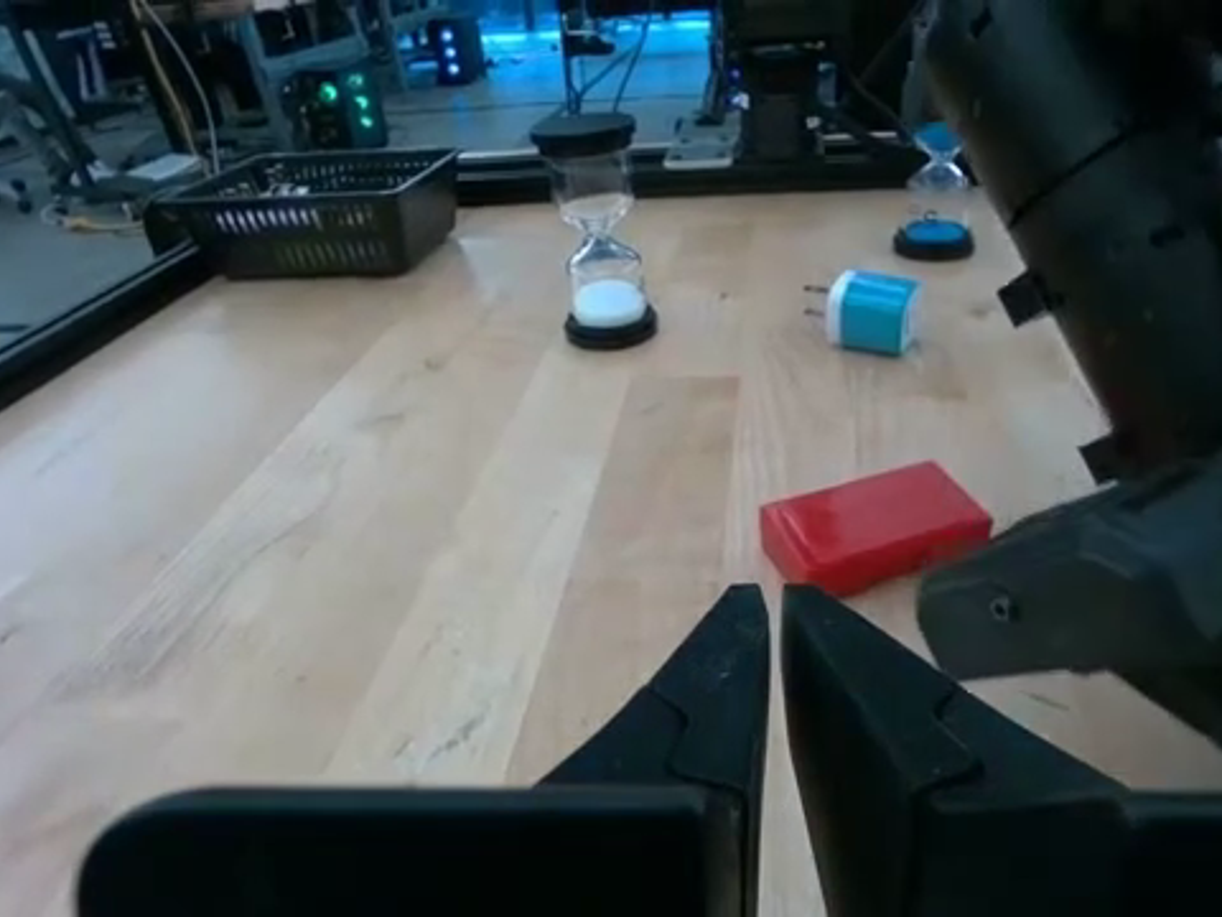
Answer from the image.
(1) If the sand timer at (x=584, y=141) and the red block at (x=861, y=533) were packed in a box in reverse order from how the photo shows them, which side would the sand timer be on, right or left?
Solution: right
(2) To make the red block at (x=861, y=533) bump the sand timer by a sideways shove, should the shove go rightward or leftward, as the camera sees it?
Solution: leftward
(3) If you swept your eyes down from the top edge of the picture, which of the red block at (x=861, y=533) or the sand timer would you come to first?
Solution: the sand timer
(4) Measuring in pixels up from the bottom edge of the photo, is the red block at (x=861, y=533) at a greater height than the sand timer?
Solution: no
(5) To make 'the red block at (x=861, y=533) is ___ the camera than the sand timer' false, which would you put in the blank, farther from or closer to?
Solution: farther from
